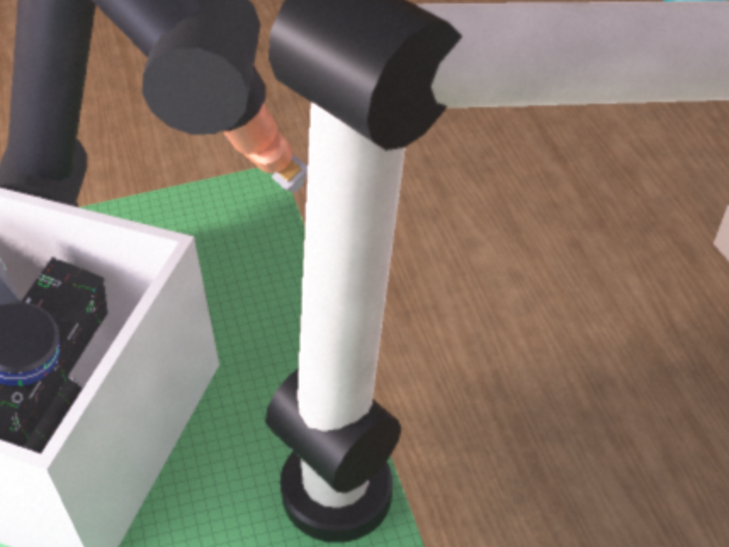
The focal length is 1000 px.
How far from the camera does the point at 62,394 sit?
3.503ft

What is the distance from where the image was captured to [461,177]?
2.514 m

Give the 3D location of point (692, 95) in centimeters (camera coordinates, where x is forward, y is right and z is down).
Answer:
(75.2, 23.3, -12.6)

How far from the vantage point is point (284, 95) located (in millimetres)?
2748

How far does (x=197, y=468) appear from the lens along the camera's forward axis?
3.574 feet

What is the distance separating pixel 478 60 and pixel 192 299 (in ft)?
1.608

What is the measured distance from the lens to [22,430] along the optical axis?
0.998 m

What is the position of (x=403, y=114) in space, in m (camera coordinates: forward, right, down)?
(0.676, 0.025, -0.105)

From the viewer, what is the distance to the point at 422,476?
6.355 feet

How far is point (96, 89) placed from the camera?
279.0cm

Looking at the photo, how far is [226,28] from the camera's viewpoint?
91.2 cm

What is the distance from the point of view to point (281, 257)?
1.307 metres

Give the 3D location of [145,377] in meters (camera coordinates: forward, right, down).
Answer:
(0.990, -0.222, 0.106)
